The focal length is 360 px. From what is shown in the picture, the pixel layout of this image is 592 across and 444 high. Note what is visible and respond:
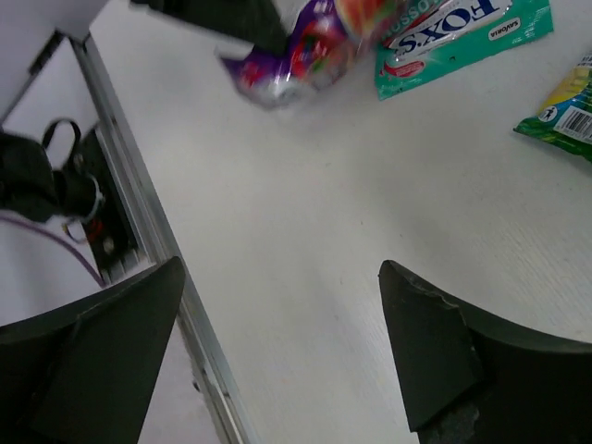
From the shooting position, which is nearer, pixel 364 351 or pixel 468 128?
pixel 468 128

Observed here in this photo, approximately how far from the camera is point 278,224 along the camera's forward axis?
1.221ft

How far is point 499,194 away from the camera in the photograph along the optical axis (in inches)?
11.04

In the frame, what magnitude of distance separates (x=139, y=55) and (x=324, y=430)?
0.530m

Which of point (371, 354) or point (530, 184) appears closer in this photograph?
point (530, 184)

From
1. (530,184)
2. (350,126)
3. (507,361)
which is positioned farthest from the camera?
(350,126)

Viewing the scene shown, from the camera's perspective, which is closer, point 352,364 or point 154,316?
point 154,316

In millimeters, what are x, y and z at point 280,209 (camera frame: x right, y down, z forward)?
(-16, -18, 373)

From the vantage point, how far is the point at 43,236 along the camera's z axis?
0.586m

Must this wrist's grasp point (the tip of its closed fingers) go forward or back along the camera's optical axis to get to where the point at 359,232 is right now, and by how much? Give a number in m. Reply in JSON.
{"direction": "forward", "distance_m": 0.182}

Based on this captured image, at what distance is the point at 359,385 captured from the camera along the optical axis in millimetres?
316

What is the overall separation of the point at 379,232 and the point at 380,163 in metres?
0.063

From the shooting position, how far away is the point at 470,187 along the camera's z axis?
291mm

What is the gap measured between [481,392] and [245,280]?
0.328 m

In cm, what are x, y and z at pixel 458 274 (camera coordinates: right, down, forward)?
(13.0, 3.7, 28.8)

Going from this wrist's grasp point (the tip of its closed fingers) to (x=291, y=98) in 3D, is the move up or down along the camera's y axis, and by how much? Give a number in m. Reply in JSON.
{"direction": "up", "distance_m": 0.109}

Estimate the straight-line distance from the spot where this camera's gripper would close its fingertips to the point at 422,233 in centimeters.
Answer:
19.2

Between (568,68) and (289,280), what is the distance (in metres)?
0.286

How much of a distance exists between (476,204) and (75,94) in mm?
604

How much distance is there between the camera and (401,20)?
1.008 ft

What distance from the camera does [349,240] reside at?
13.18 inches

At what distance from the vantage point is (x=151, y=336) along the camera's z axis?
11.5 cm

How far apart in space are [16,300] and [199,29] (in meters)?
0.613

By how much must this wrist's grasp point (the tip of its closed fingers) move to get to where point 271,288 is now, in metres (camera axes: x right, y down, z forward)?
(-0.019, 0.045, 0.219)

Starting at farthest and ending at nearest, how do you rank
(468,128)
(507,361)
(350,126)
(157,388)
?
(157,388)
(350,126)
(468,128)
(507,361)

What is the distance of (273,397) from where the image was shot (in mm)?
354

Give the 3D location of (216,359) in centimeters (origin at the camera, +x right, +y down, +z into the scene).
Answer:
(-8.6, 14.3, 39.2)
